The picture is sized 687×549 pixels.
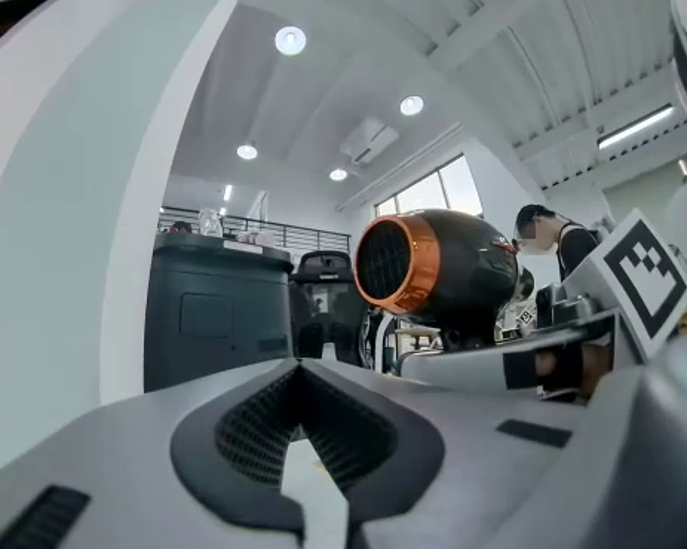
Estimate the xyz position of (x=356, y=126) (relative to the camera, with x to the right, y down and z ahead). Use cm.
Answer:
(47.1, -384.1, 522.2)

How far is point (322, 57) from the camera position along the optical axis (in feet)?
10.933

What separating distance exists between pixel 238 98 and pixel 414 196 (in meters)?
5.515

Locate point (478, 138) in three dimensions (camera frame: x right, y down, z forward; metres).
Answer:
(1.491, -1.381, 2.032)

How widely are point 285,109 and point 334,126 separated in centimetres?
136.0

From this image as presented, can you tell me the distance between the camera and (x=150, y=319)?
0.465 m

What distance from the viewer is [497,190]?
176.92 inches

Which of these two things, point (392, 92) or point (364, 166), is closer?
point (392, 92)

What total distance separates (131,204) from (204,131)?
6.493m

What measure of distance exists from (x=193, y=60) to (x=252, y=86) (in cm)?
524.1

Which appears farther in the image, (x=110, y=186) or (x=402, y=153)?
(x=402, y=153)

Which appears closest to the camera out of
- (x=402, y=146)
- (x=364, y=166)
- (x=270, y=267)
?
(x=270, y=267)

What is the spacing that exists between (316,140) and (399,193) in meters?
3.108

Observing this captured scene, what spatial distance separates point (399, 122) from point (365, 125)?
952mm

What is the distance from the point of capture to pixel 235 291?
0.646 meters

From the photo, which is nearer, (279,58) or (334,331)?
(334,331)

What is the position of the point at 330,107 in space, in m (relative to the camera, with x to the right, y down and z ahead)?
(-0.186, -3.994, 4.569)

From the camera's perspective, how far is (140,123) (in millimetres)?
193

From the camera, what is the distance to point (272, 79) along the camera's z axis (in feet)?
11.920

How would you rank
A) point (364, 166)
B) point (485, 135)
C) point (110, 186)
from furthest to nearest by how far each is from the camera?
point (364, 166)
point (485, 135)
point (110, 186)

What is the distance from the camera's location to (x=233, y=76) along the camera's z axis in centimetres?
334.7

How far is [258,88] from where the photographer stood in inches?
148.97

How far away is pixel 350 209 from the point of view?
820.3 cm
